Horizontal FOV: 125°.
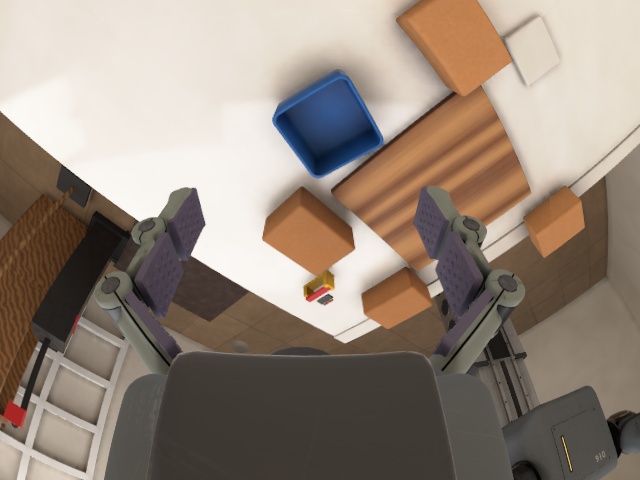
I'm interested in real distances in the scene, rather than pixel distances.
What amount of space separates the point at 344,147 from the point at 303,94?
0.092 metres

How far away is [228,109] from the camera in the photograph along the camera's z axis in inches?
12.33

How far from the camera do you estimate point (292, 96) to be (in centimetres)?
29.2

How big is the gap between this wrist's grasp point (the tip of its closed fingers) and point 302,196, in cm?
23.0

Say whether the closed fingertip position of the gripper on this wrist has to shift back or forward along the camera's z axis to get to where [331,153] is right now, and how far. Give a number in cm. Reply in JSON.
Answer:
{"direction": "forward", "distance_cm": 20.8}

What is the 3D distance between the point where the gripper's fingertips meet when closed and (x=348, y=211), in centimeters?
28.2

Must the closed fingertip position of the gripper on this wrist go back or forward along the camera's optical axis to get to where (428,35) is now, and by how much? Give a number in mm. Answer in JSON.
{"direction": "forward", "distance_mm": 81}

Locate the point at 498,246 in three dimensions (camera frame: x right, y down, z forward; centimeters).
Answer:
(32.2, 1.2, 46.4)

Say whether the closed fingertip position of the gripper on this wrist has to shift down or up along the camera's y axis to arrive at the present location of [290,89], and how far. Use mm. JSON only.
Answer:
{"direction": "up", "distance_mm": 153}

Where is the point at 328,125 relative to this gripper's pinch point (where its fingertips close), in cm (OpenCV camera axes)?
(1.5, -11.7, 19.0)

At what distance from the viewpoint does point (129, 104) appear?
29.3 centimetres

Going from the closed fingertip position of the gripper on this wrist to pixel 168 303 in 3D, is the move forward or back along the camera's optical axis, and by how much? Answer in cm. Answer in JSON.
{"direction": "back", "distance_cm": 3.6}

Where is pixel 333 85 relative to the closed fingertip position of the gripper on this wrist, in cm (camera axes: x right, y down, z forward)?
(2.0, -15.5, 15.8)

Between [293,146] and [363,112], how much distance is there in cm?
9.4

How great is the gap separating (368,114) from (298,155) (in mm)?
86

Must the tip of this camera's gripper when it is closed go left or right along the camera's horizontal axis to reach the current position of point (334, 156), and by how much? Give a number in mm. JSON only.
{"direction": "right", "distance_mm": 22}

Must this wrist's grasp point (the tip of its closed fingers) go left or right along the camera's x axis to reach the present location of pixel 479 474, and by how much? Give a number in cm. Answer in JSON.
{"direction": "right", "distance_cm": 3.2}

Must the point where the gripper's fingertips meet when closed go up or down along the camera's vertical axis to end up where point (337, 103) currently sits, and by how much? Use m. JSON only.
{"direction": "up", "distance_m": 0.138}

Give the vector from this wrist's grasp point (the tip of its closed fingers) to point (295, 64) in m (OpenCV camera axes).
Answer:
(-0.022, -0.175, 0.144)

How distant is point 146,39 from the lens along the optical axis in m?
0.243
